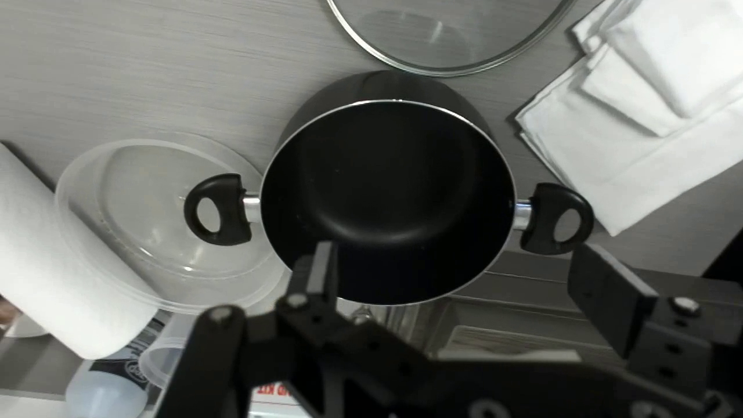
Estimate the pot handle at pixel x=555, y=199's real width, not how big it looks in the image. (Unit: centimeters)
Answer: 7.2cm.
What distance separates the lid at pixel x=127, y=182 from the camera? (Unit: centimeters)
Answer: 51.2cm.
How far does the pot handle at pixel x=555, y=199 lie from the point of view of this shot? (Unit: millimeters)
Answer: 403mm.
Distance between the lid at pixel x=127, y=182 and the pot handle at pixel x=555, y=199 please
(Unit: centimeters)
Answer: 48.0cm.
